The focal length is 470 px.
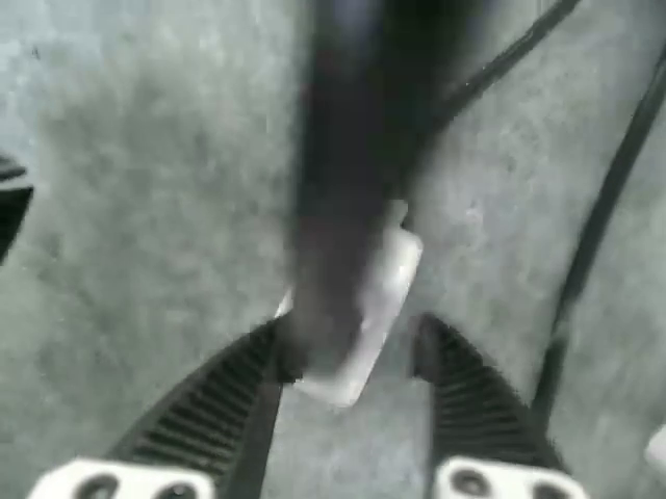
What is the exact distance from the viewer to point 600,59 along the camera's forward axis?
13.6cm

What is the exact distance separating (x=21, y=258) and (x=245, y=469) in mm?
107

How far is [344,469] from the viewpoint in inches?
5.85

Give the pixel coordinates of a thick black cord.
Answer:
(364, 125)

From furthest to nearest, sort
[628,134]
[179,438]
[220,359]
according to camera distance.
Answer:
[628,134], [220,359], [179,438]

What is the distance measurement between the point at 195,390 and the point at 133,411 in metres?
0.069

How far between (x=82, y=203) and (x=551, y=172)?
14.0 centimetres

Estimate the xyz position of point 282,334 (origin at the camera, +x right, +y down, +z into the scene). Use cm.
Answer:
(-1.5, 2.1, 11.7)

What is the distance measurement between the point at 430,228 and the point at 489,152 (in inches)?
1.11

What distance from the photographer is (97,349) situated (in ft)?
0.479

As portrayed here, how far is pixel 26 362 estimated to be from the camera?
0.481ft

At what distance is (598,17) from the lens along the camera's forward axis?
13.5cm

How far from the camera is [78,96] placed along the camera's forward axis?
5.49 inches

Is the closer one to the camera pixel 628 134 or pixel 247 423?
pixel 247 423

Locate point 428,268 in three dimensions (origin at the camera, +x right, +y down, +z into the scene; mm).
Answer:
(26, 6, 142)

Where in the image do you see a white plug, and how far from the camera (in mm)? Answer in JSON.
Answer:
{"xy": [364, 313], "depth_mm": 123}

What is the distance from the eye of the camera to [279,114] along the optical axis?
139mm

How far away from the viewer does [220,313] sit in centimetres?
14.4

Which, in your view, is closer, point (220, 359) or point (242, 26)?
point (220, 359)
